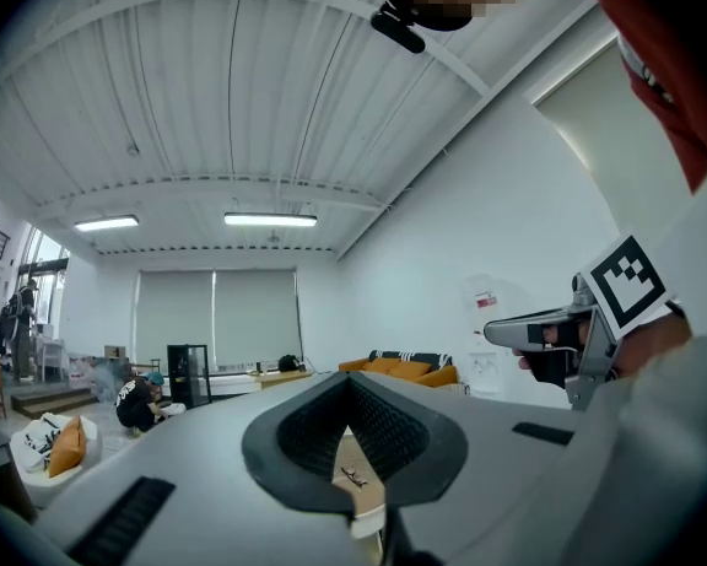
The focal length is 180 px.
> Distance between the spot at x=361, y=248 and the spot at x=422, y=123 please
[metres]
2.17 metres
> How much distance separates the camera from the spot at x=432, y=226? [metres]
1.93 metres
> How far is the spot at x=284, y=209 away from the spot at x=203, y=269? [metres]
2.09 metres
